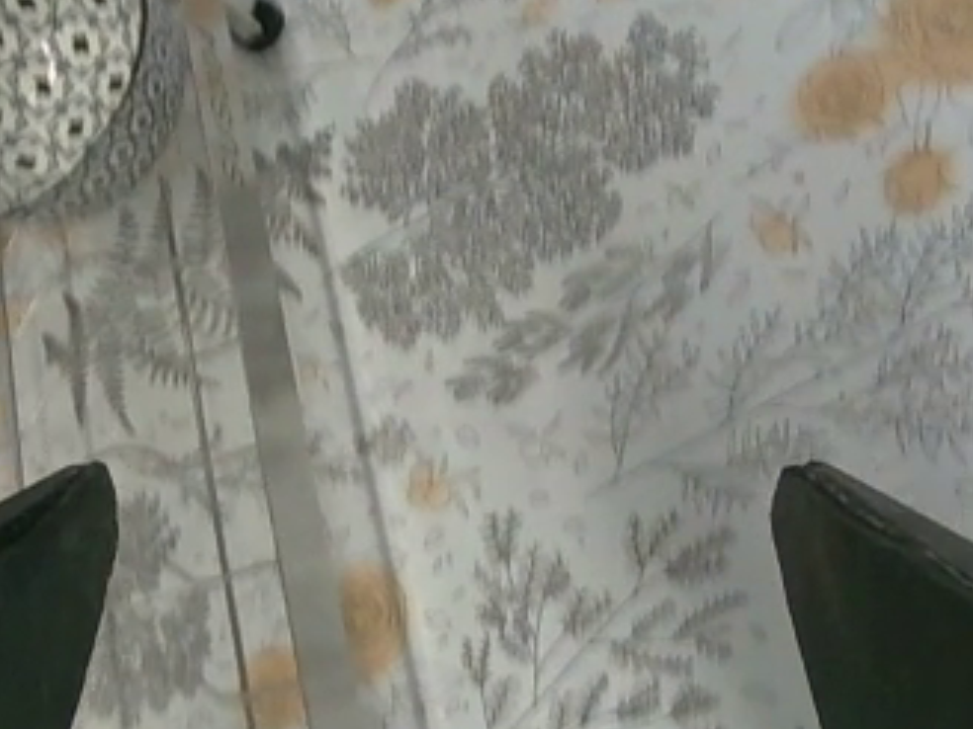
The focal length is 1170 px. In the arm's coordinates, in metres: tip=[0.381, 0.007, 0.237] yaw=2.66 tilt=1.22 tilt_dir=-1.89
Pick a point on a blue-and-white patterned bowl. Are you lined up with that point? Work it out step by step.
Blue-and-white patterned bowl: at (40, 54)
Where the gripper would land, going straight down: (765, 611)
Offset right in the image ≈ -0.235 m
Offset up in the image ≈ 0.206 m
Image right, in the arm's axes = (cos(yaw), sin(yaw)) = (cos(2.66), sin(2.66)) = (-0.886, 0.463)
Image up, in the arm's axes = (-sin(yaw), cos(yaw)) = (-0.463, -0.886)
Move = offset right * image right + offset up * image up = -0.235 * (-0.886, 0.463) + 0.206 * (-0.463, -0.886) = (0.113, -0.291) m
Target = tip + move = (0.381, 0.007) + (0.113, -0.291) = (0.494, -0.284) m
Length of the move = sqrt(0.113^2 + (-0.291)^2) = 0.312 m
Lined up (within 0.02 m)? 0.312 >= 0.02, so no
